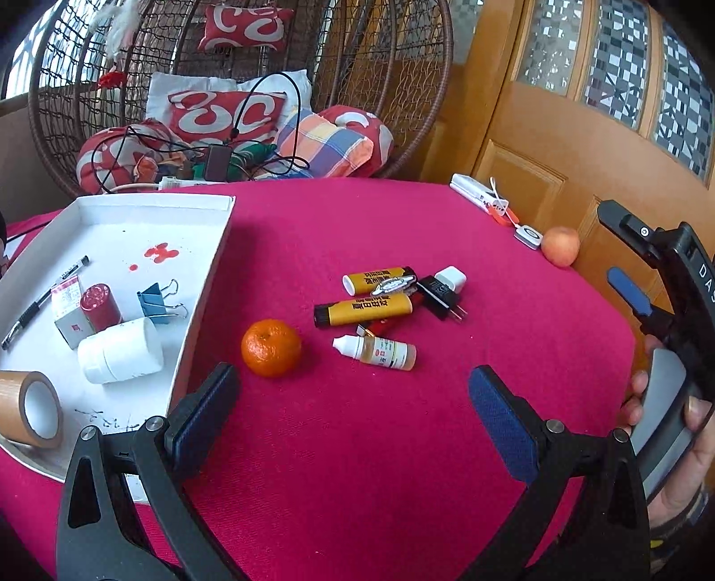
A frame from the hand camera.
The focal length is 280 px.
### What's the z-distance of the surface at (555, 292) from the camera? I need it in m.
0.360 m

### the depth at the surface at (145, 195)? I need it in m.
0.248 m

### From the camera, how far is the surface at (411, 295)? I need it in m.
0.253 m

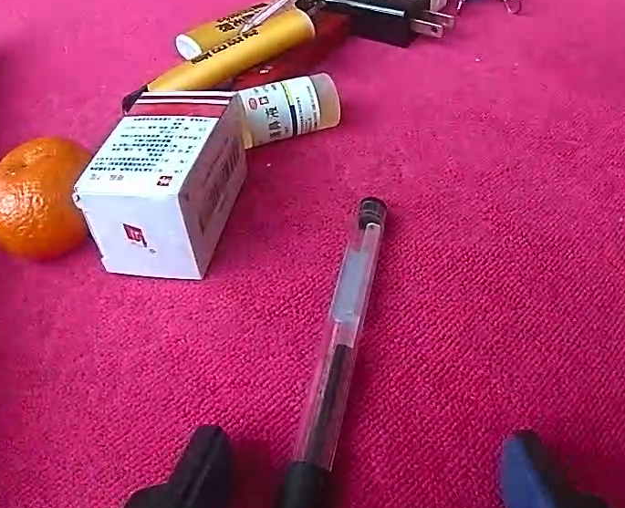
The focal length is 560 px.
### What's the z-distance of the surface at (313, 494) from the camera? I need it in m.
0.107 m

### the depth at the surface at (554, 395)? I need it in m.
0.125 m

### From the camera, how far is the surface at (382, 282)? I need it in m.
0.152 m

